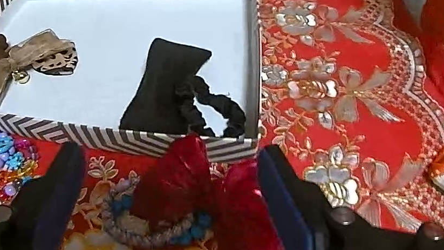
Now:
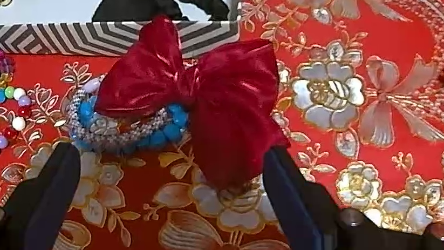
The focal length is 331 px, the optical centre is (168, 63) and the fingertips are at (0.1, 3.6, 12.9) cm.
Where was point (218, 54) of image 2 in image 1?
[239, 168]
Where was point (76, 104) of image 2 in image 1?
[109, 203]
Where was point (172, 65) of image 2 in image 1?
[199, 174]
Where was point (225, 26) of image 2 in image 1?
[247, 143]
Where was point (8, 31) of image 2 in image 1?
[37, 123]
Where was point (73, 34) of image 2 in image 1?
[104, 136]
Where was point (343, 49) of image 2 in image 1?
[343, 153]
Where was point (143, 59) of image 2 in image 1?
[172, 167]
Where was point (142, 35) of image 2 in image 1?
[172, 147]
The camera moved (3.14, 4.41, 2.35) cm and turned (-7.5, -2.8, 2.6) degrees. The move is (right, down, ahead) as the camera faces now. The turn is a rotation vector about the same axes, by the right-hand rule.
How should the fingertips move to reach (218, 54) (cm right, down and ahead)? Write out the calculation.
Same point in image 1: (239, 168)
Lens distortion: too large to triangulate
Depth by eye ≈ 18.6 cm
Right of the camera = (x - centre x) × depth / focal length = (218 - 168) × 18.6 / 331 = 2.8 cm
Down from the camera = (y - centre y) × depth / focal length = (54 - 63) × 18.6 / 331 = -0.5 cm
Offset = (right, down, depth) - fingertips = (2.8, -0.5, 18.6) - (0.1, 3.6, 12.9) = (2.7, -4.1, 5.7) cm
Between the fingers? no
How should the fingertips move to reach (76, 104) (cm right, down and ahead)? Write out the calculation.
Same point in image 1: (109, 203)
Lens distortion: large, but it has little effect on this depth
Without the rotation = (109, 203) rotated by (7.5, 2.8, -2.6) degrees = (133, 156)
Disparity in x = 133 - 76 = 57 px
Pixels from centre = 133 - 168 = -35 px
Depth = (focal length × move right - pixels from centre × move ahead) / disparity = (331 × 3.14 - (-35) × 2.35) / 57 = (1039.34 - (-82.25)) / 57 = 1121.59 / 57 = 19.7 cm
Right of the camera ≈ -5.6 cm
Down from the camera ≈ 2.5 cm
Offset = (right, down, depth) - fingertips = (-5.6, 2.5, 19.7) - (0.1, 3.6, 12.9) = (-5.7, -1.1, 6.8) cm
Between the fingers? no
